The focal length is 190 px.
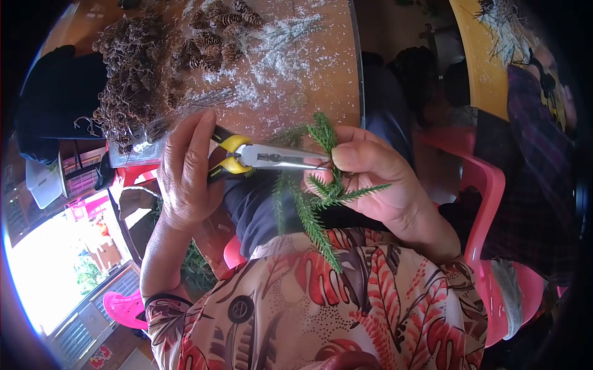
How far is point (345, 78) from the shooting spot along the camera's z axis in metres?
0.214

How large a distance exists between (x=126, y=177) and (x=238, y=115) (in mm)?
656

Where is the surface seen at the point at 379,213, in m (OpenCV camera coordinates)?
(0.083, 0.023, 0.171)

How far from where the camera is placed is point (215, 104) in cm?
27.1

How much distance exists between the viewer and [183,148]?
0.459 ft

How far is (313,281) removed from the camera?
0.199 meters

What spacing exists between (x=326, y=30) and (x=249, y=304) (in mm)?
373

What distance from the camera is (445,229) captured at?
0.624 ft

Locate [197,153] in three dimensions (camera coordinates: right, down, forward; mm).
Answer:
(-80, -31, 141)

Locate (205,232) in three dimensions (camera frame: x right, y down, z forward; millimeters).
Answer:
(-242, 116, 473)

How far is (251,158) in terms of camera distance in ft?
0.470

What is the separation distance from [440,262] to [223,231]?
53.5 cm

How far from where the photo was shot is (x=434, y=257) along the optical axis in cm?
19.4

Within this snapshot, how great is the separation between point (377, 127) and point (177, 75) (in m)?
0.406

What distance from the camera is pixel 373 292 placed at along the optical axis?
0.560ft

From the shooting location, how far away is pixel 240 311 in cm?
18.8
